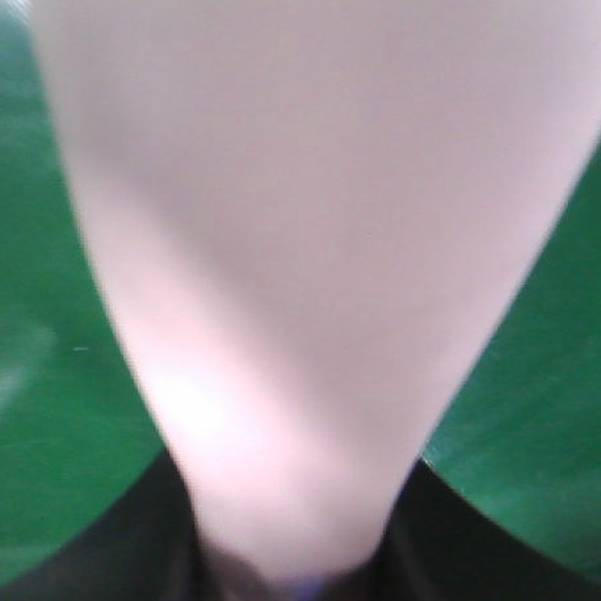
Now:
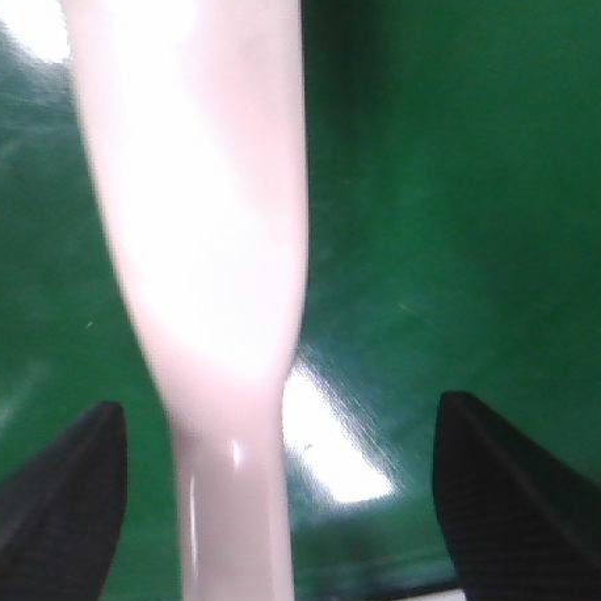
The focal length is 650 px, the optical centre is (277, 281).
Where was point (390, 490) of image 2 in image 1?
hidden
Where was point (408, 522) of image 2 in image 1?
hidden
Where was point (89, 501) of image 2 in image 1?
on the gripper
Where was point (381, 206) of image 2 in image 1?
hidden
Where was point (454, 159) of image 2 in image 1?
hidden
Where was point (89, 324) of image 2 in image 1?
[81, 339]
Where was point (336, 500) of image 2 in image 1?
hidden
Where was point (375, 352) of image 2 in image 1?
hidden
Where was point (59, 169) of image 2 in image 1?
[37, 157]
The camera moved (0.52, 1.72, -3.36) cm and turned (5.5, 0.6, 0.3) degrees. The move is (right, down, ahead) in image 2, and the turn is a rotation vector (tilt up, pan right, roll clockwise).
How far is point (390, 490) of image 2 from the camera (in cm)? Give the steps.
Match in image 1: hidden, so can't triangulate
Depth ≈ 21.4 cm
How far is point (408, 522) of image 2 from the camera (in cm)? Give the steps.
Match in image 1: hidden, so can't triangulate
Depth ≈ 21.8 cm
